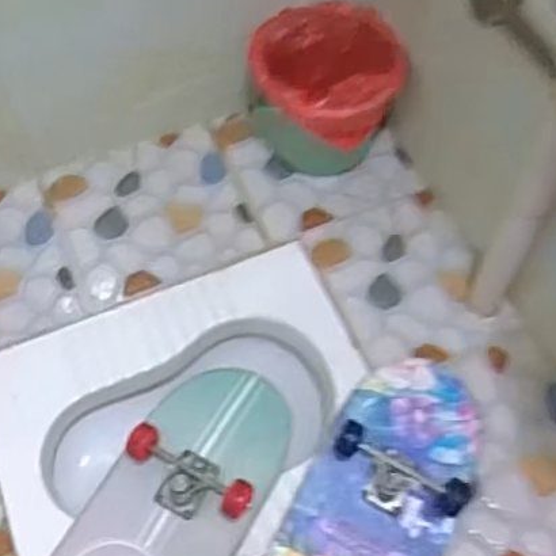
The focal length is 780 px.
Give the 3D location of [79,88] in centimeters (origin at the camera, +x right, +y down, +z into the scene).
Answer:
(-30.8, -29.3, 119.1)

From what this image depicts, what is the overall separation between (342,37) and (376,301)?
424 mm

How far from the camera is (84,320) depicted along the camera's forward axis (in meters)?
1.17

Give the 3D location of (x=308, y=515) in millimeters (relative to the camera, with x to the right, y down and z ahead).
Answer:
(39, 305, 1006)

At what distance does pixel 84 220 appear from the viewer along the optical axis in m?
1.26

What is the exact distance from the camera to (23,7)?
1.02 meters

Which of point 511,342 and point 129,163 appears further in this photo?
point 129,163

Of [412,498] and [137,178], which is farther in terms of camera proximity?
[137,178]

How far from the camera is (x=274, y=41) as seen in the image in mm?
1212

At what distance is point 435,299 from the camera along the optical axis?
1190mm

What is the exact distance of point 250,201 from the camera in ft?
4.16

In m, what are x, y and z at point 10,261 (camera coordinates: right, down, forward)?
(-0.423, -0.027, 1.220)

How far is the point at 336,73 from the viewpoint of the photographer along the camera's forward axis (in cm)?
122.6

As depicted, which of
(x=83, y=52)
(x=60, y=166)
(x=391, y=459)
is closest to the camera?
(x=391, y=459)

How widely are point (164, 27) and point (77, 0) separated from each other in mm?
163

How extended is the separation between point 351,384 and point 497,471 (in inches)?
9.09

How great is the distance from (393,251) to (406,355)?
183 millimetres

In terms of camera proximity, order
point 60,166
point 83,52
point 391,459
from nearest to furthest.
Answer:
point 391,459 → point 83,52 → point 60,166

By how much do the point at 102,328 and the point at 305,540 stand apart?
1.406 ft

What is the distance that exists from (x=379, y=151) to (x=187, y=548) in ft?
2.28

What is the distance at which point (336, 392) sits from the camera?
3.749ft

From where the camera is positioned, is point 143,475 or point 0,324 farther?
point 0,324

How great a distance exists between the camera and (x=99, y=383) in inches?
44.43
